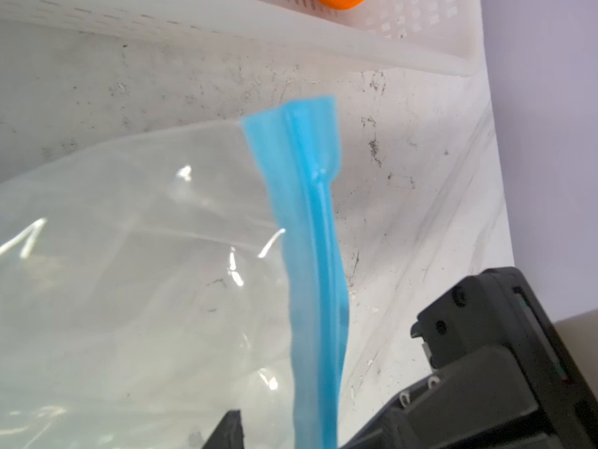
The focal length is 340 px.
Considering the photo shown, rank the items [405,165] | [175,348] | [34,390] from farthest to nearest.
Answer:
[405,165] → [175,348] → [34,390]

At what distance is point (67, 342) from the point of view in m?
0.176

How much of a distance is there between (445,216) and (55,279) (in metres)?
0.407

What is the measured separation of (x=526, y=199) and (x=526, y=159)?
0.070 metres

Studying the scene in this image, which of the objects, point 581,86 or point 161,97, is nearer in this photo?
point 161,97

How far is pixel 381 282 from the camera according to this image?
0.341 m

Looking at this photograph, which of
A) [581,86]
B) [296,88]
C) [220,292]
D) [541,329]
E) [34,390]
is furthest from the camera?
[581,86]

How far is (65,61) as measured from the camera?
18.4 cm

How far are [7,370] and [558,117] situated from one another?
71.8 cm

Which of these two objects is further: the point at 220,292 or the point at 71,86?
the point at 220,292

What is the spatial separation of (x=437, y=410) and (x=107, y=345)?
16.9 centimetres

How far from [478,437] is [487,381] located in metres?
0.015

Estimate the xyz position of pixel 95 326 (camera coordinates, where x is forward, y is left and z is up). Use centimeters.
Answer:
(18.4, 10.6, -5.0)

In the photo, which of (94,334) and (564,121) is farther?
(564,121)

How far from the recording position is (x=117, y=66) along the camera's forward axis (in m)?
0.199

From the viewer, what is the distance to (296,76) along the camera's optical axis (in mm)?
285

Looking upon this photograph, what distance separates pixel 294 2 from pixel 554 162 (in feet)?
1.750

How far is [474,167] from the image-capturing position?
1.643 ft

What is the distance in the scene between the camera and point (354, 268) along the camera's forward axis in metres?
0.317

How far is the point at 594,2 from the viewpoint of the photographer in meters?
0.481

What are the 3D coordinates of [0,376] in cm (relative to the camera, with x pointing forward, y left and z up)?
(16.0, 13.4, -6.4)

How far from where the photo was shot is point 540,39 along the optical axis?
53.4 centimetres

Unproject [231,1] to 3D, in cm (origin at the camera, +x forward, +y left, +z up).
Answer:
(12.7, 2.4, 7.5)
